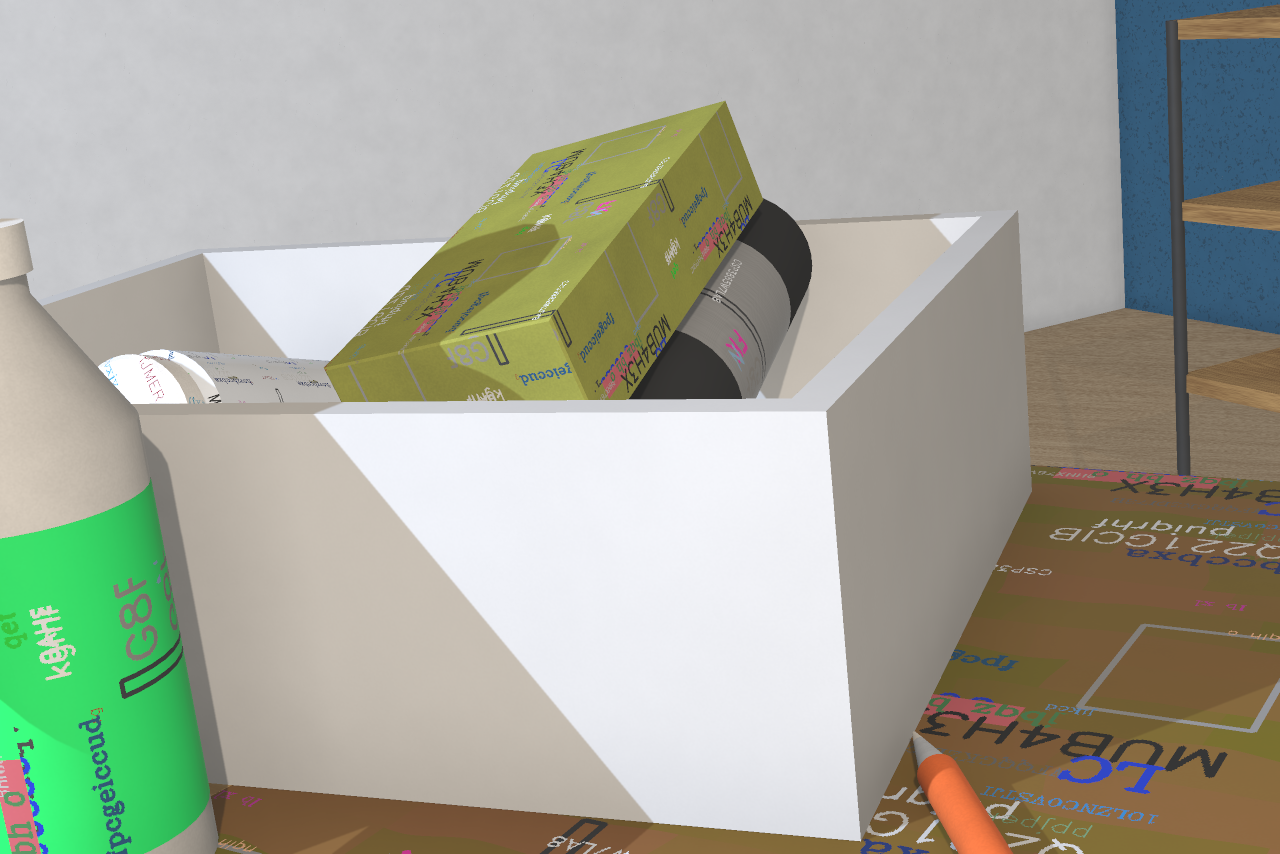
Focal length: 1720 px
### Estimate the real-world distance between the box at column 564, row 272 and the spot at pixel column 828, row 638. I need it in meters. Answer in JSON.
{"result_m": 0.159}

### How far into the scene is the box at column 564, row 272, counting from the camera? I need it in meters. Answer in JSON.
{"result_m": 0.546}

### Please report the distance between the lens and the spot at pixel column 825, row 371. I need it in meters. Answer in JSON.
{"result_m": 0.472}

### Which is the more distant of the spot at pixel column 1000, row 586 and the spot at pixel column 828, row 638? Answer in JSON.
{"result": "spot at pixel column 1000, row 586"}

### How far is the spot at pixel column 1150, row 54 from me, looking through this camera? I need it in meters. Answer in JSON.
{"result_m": 3.749}

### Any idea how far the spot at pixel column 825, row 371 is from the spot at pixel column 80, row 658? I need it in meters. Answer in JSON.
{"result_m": 0.212}

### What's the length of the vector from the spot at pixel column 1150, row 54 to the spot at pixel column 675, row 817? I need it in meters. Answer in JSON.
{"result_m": 3.568}

